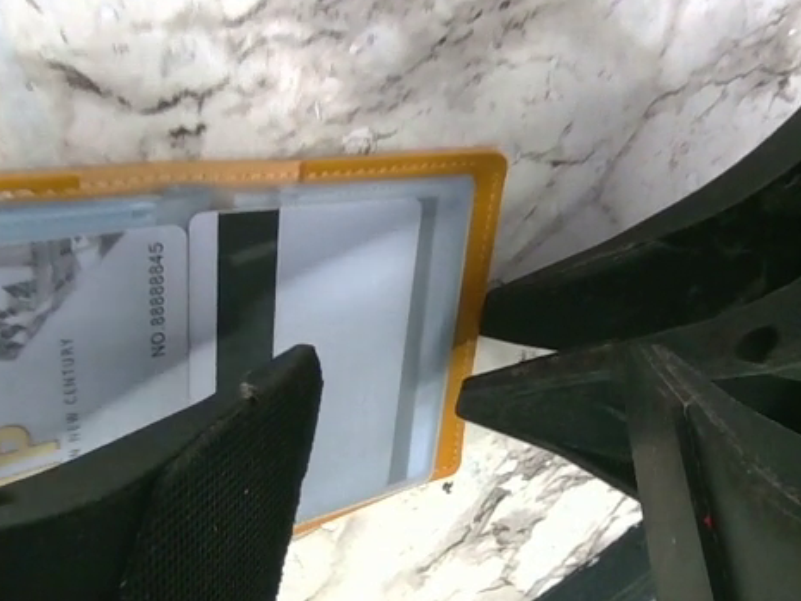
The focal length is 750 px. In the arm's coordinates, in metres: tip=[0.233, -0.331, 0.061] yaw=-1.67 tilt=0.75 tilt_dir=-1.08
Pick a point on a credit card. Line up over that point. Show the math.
Credit card: pixel (6, 343)
Spot straight below the gripper: (363, 274)
Error right in the image ≈ -0.072 m
Error up in the image ≈ 0.010 m, after correcting for the viewing angle (in raw pixels, the point is below the landing spot)
Image right, in the arm's axes = (cos(yaw), sin(yaw)) = (cos(-1.67), sin(-1.67)) = (-0.099, -0.995)
Image up, in the arm's axes = (-sin(yaw), cos(yaw)) = (0.995, -0.099)
Move = error right * image right + error up * image up = -0.072 * (-0.099, -0.995) + 0.010 * (0.995, -0.099) = (0.017, 0.071) m
Target = tip + move = (0.233, -0.331) + (0.017, 0.071) = (0.250, -0.260) m
Distance to move = sqrt(0.017^2 + 0.071^2) = 0.073 m
Lined up before the move (within 0.02 m)? 0.073 >= 0.02, so no
